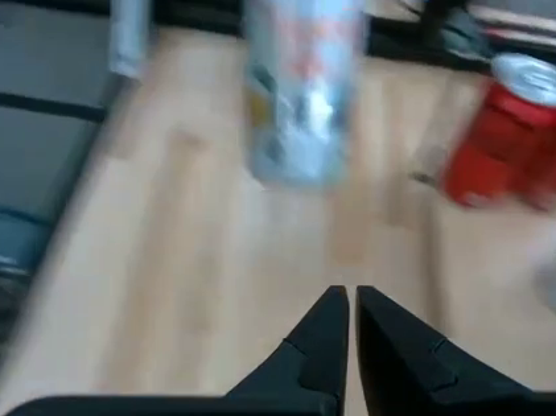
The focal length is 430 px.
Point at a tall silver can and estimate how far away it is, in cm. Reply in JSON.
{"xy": [304, 33], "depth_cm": 19.2}
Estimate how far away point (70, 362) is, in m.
0.317
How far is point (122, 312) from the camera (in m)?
0.343
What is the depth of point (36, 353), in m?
0.317
